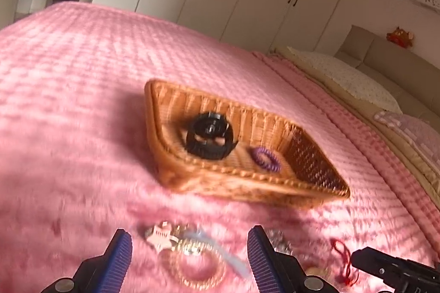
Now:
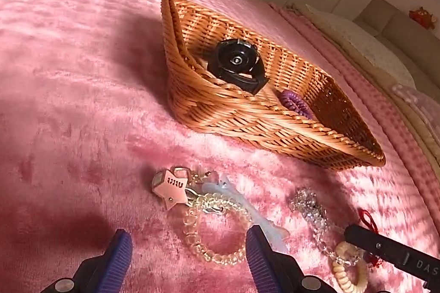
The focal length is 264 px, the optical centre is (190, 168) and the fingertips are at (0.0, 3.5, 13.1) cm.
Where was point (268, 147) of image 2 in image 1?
[240, 199]
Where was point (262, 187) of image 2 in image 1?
[233, 231]
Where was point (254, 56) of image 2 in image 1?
[225, 124]
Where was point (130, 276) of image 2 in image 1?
out of view
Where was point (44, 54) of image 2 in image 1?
[56, 138]
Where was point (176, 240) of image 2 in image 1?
[164, 273]
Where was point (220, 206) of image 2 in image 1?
[197, 248]
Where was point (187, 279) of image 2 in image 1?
out of view
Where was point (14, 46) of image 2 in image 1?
[32, 131]
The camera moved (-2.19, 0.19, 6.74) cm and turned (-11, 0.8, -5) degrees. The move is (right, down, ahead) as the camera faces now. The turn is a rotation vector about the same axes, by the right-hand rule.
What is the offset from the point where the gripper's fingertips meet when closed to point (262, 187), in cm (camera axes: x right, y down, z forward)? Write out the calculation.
Same point in image 1: (233, 231)
Lens distortion: small
Corrected for the turn = (233, 231) rotated by (11, -0.8, 5) degrees = (225, 182)
Disparity in x = 225 − 262 = -37 px
Pixels from centre = 225 − 190 = 35 px
Depth = (focal length × move right − pixels from centre × move ahead) / disparity = (264 × (-2.19) − 35 × 6.74) / (-37) = (-578.16 − 235.9) / (-37) = -814.06 / (-37) = 22.0 cm
Right of the camera ≈ 6.2 cm
Down from the camera ≈ 1.7 cm
From the fingertips = (right, down, depth) − fingertips = (6.2, 1.7, 22.0) − (0.0, 3.5, 13.1) = (6.2, -1.8, 8.9) cm
Between the fingers? no
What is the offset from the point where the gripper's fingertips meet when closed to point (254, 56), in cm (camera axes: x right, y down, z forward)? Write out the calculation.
Same point in image 1: (225, 124)
Lens distortion: too large to triangulate
Estimated depth ≈ 27.0 cm
Right of the camera ≈ 7.2 cm
Down from the camera ≈ -12.5 cm
From the fingertips = (right, down, depth) − fingertips = (7.2, -12.5, 27.0) − (0.0, 3.5, 13.1) = (7.2, -16.0, 13.9) cm
Between the fingers? no
